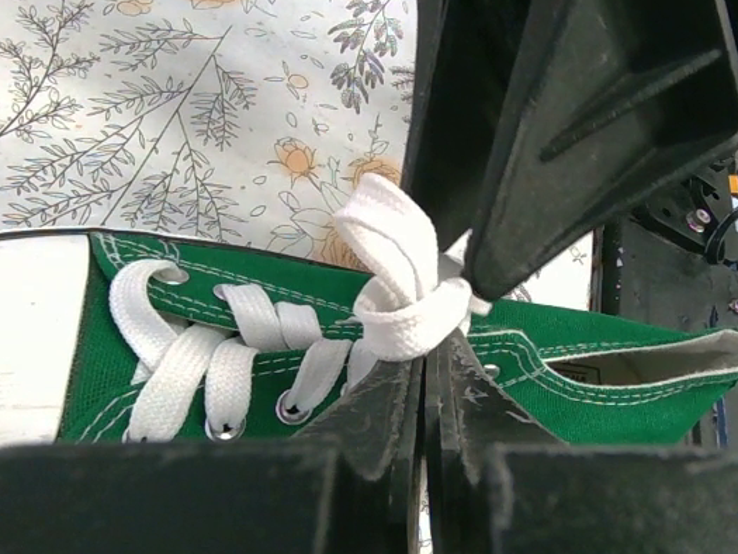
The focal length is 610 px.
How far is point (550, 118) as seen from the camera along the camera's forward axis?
0.422 ft

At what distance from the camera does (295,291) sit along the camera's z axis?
190 millimetres

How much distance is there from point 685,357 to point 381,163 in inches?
6.12

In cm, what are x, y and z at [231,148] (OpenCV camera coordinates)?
(-5.5, -5.3, 25.5)

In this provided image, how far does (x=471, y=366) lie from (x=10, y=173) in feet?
0.602

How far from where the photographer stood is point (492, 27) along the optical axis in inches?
6.46

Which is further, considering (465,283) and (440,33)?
(440,33)

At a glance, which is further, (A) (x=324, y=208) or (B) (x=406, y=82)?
(B) (x=406, y=82)

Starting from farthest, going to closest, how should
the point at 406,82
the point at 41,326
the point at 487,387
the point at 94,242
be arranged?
the point at 406,82, the point at 94,242, the point at 41,326, the point at 487,387

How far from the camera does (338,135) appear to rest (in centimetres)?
28.1

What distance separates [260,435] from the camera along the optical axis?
158 mm

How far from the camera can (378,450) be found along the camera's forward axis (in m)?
0.074

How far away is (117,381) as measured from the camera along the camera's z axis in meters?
0.152

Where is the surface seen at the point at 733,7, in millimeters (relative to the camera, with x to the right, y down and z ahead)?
(86, -64, 132)

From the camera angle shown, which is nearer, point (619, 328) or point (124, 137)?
point (619, 328)

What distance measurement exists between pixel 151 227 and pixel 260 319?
0.274ft

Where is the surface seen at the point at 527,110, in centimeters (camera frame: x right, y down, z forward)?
(3.4, -3.6, 12.5)

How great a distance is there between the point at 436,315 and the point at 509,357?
0.235 feet

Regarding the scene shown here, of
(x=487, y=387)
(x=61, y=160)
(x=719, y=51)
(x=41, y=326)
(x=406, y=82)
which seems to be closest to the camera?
(x=487, y=387)

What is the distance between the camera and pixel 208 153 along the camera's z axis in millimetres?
250

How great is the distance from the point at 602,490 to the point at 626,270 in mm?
295

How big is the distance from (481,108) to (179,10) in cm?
18.1

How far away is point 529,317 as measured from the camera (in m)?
0.196
